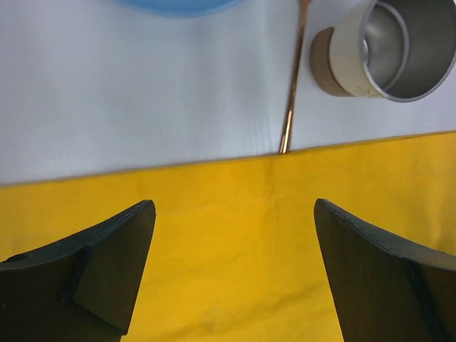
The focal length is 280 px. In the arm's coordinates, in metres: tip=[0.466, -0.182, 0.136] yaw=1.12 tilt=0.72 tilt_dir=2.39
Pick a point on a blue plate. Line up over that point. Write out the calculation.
Blue plate: at (186, 10)
Where the gripper would land: (205, 172)
Offset right in the image ≈ -0.015 m
Offset up in the image ≈ 0.125 m
Image right, in the arm's axes = (cos(yaw), sin(yaw)) = (cos(1.12), sin(1.12)) = (0.436, 0.900)
Image up, in the arm's axes = (-sin(yaw), cos(yaw)) = (-0.900, 0.436)
Move = offset right · image right + offset up · image up = -0.015 · (0.436, 0.900) + 0.125 · (-0.900, 0.436) = (-0.119, 0.041) m
New position = tip + move = (0.466, -0.182) + (-0.119, 0.041) = (0.347, -0.141) m
Distance to move = √((-0.119)² + 0.041²) = 0.126 m
Lined up already (within 0.02 m)? 0.126 ≥ 0.02, so no
